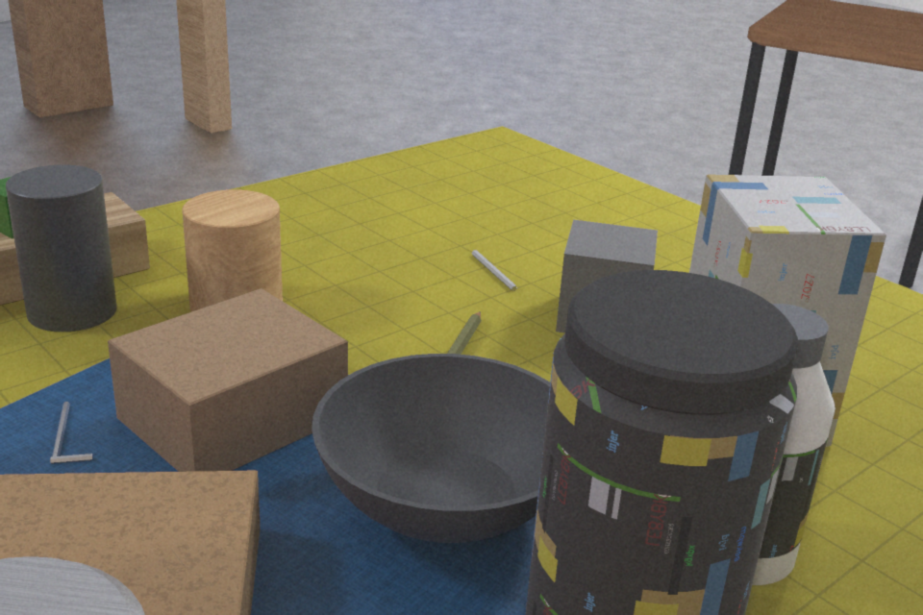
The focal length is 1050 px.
nearer the camera, the cylinder at column 62, row 247 or the box at column 225, row 381 - the box
the cylinder at column 62, row 247 / the hex key at column 59, row 442 distance - 12.8 cm
depth to the jar at column 661, row 447 - 32.7 cm
pixel column 515, row 451 vs pixel column 893, row 159 closest - pixel column 515, row 451
depth margin pixel column 573, row 16 over the hex key at column 59, row 442 - 366.7 cm
